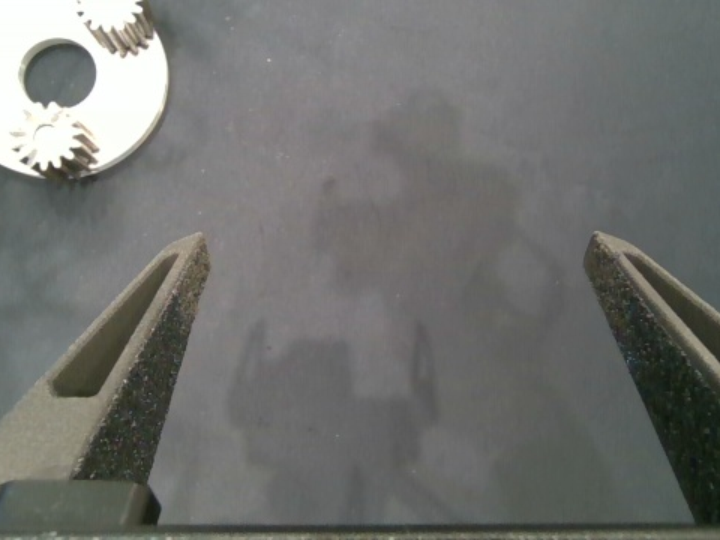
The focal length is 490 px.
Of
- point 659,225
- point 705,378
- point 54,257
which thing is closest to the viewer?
point 705,378

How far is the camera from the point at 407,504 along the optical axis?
0.309 metres

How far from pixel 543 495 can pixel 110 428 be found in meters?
0.316

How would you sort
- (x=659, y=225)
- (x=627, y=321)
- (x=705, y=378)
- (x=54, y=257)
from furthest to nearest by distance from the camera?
(x=659, y=225) > (x=54, y=257) > (x=627, y=321) > (x=705, y=378)

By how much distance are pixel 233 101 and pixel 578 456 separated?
333 mm

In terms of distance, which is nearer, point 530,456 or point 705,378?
point 705,378

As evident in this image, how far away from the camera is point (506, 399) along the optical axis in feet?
1.062

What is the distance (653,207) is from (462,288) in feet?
0.503

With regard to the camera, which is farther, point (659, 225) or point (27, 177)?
point (659, 225)

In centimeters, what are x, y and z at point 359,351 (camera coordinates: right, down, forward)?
(-0.1, 5.3, 31.8)

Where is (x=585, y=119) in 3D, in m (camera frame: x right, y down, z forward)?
(0.163, -0.109, 0.353)

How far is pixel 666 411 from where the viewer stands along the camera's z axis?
93 mm

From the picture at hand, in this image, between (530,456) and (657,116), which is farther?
(657,116)

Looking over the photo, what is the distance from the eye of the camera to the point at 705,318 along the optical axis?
3.65 inches

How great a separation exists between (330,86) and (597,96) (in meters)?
0.195

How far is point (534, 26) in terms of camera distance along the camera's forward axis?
358mm

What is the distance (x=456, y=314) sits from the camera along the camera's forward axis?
0.328 metres

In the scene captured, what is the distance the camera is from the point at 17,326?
11.80 inches

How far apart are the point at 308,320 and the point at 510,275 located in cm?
14.1

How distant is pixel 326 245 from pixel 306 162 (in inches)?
2.29

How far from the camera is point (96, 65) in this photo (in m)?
0.316

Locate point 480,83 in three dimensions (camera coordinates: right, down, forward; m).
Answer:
(0.086, -0.134, 0.349)

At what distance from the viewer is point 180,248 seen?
0.374 feet
